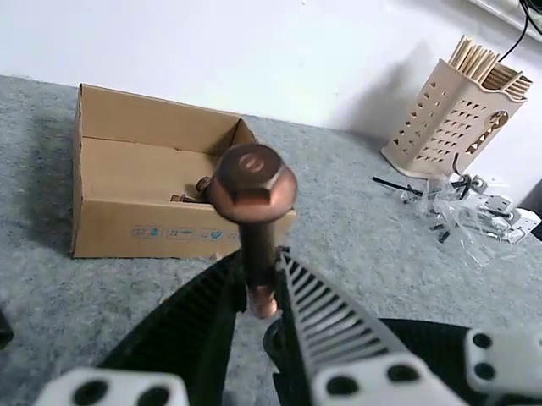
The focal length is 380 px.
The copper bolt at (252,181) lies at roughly 0.09 metres from the camera.
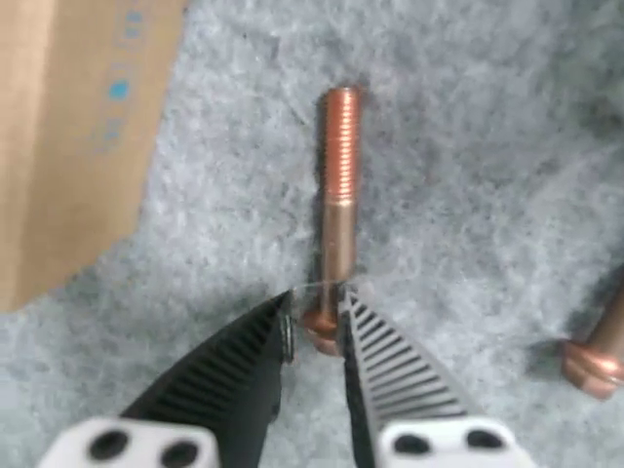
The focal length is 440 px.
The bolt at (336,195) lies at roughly 0.12 metres from the camera.
